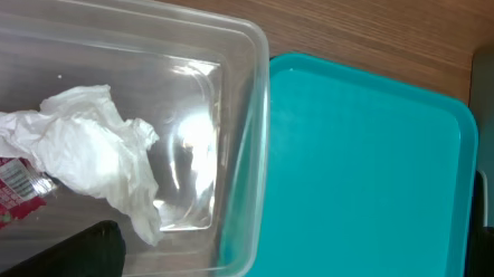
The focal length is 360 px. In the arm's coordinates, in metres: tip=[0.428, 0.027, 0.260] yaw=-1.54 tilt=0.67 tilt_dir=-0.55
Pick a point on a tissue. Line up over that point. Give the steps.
Tissue: at (85, 145)
Spot straight below the gripper: (184, 172)
Gap right in the picture ~ -0.075 m
Gap up in the picture ~ 0.024 m
Picture right, in the arm's axes = (cos(yaw), sin(yaw)) = (cos(-1.54), sin(-1.54)) = (0.031, -1.000)
Picture up, in the arm's axes = (-sin(yaw), cos(yaw)) = (1.000, 0.031)
Move = gap right * picture right + gap up * picture up = -0.075 * (0.031, -1.000) + 0.024 * (1.000, 0.031) = (0.022, 0.076) m
Goal = tip + move = (0.428, 0.027) + (0.022, 0.076) = (0.450, 0.103) m
Length of the move = sqrt(0.022**2 + 0.076**2) = 0.079 m
Already lined up (within 0.02 m)? 0.079 >= 0.02, so no
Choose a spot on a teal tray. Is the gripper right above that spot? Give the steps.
Teal tray: at (372, 154)
Spot straight below the gripper: (184, 172)
Gap right in the picture ~ 0.207 m
Gap up in the picture ~ 0.017 m
Picture right, in the arm's axes = (cos(yaw), sin(yaw)) = (cos(-1.54), sin(-1.54)) = (0.031, -1.000)
Picture up, in the arm's axes = (-sin(yaw), cos(yaw)) = (1.000, 0.031)
Move = gap right * picture right + gap up * picture up = 0.207 * (0.031, -1.000) + 0.017 * (1.000, 0.031) = (0.023, -0.206) m
Goal = tip + move = (0.428, 0.027) + (0.023, -0.206) = (0.451, -0.179) m
Length of the move = sqrt(0.023**2 + (-0.206)**2) = 0.207 m
Lined up (within 0.02 m)? 0.207 >= 0.02, so no
